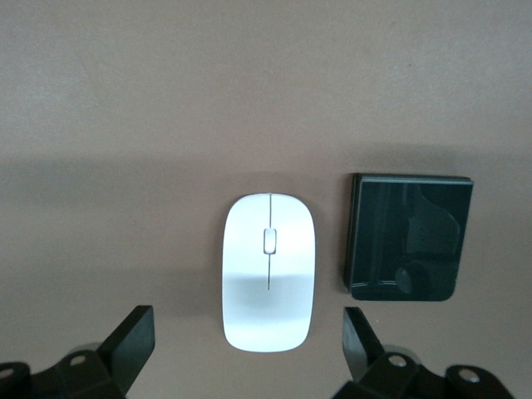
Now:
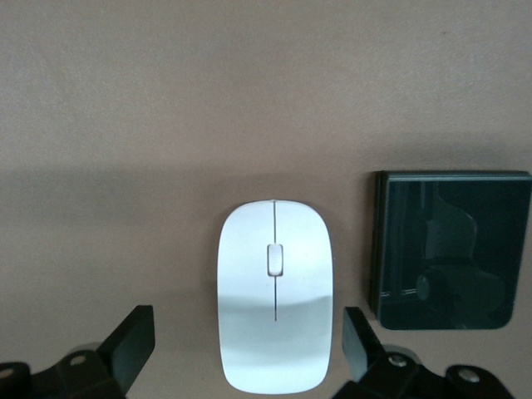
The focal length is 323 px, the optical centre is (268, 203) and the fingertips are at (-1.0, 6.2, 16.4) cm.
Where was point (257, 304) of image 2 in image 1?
[254, 276]
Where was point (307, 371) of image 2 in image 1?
[292, 333]
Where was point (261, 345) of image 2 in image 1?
[256, 310]
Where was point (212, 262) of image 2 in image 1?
[217, 242]
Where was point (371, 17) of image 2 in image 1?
[353, 49]
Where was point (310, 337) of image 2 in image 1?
[296, 305]
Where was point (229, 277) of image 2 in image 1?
[231, 254]
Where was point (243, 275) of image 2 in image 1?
[244, 253]
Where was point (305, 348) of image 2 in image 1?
[292, 314]
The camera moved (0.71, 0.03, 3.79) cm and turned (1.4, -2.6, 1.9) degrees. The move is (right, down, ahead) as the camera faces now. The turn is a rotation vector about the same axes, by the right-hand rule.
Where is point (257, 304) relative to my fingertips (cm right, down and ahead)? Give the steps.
In image 1: (254, 276)
Lens distortion: small
Without the rotation = (254, 276) rotated by (-1.4, 2.6, -1.9) degrees = (271, 284)
Disparity in y = 284 - 304 = -20 px
Pixels from centre = 284 - 203 = 81 px
Depth = (focal length · move down - pixels from centre · move ahead) / disparity = (323 · 0.03 - 81 · 3.79) / (-20) = (9.69 - 306.99) / (-20) = -297.3 / (-20) = 14.9 cm
Right of the camera = (x - centre x) · depth / focal length = (257 - 268) · 14.9 / 323 = -0.5 cm
Down from the camera = (y - centre y) · depth / focal length = (304 - 203) · 14.9 / 323 = 4.7 cm
Offset = (right, down, depth) - fingertips = (-0.5, 4.7, 14.9) - (-1.0, 6.2, 16.4) = (0.5, -1.5, -1.5) cm
Between the fingers? maybe
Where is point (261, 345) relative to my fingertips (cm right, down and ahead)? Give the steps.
In image 1: (256, 310)
Lens distortion: small
Without the rotation = (256, 310) rotated by (-1.4, 2.6, -1.9) degrees = (274, 319)
Disparity in y = 319 - 345 = -26 px
Pixels from centre = 319 - 203 = 116 px
Depth = (focal length · move down - pixels from centre · move ahead) / disparity = (323 · 0.03 - 116 · 3.79) / (-26) = (9.69 - 439.64) / (-26) = -429.95 / (-26) = 16.5 cm
Right of the camera = (x - centre x) · depth / focal length = (261 - 268) · 16.5 / 323 = -0.4 cm
Down from the camera = (y - centre y) · depth / focal length = (345 - 203) · 16.5 / 323 = 7.3 cm
Offset = (right, down, depth) - fingertips = (-0.4, 7.3, 16.5) - (-1.0, 6.2, 16.4) = (0.6, 1.1, 0.1) cm
Between the fingers? maybe
